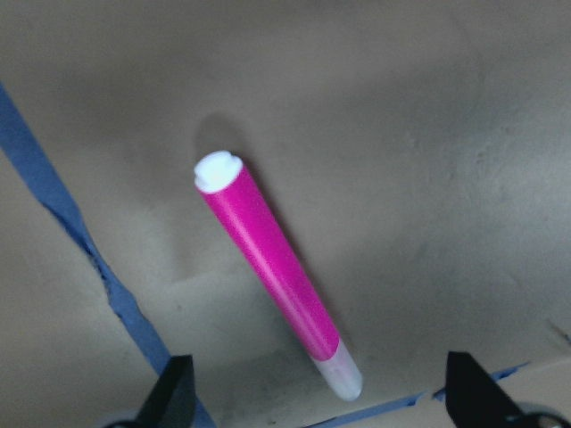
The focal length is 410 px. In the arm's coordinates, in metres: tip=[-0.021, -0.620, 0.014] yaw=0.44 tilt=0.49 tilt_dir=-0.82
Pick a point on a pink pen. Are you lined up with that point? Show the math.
Pink pen: pixel (277, 295)
Spot straight below the gripper: (314, 352)
Offset right in the image: about -0.014 m
Offset up in the image: about 0.032 m
Image right, in the arm's axes = (cos(yaw), sin(yaw)) = (cos(0.44), sin(0.44)) = (0.905, 0.426)
Image up, in the arm's axes = (-sin(yaw), cos(yaw)) = (-0.426, 0.905)
Move = offset right * image right + offset up * image up = -0.014 * (0.905, 0.426) + 0.032 * (-0.426, 0.905) = (-0.026, 0.023) m
Target = tip + move = (-0.021, -0.620) + (-0.026, 0.023) = (-0.047, -0.597) m
Length of the move = sqrt((-0.026)^2 + 0.023^2) = 0.035 m
Lined up (within 0.02 m)? 0.035 >= 0.02, so no
